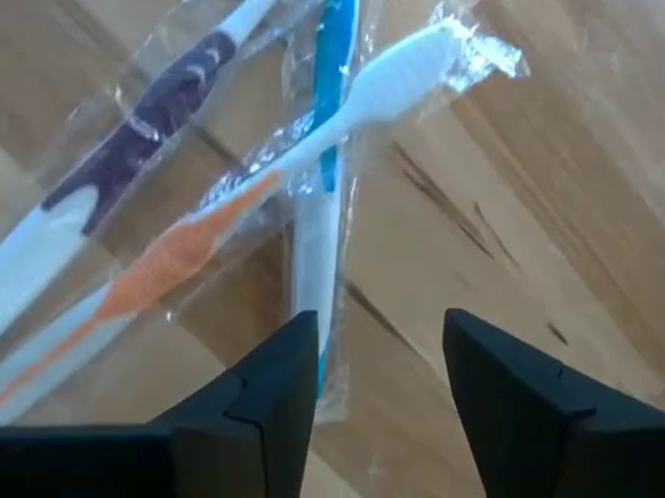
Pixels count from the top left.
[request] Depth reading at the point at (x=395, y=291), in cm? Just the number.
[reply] 12.8
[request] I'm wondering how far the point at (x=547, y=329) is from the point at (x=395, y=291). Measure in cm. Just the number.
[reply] 4.9
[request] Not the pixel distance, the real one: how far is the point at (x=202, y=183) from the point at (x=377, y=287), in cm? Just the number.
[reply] 5.5
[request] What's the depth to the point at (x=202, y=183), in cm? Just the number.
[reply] 12.0
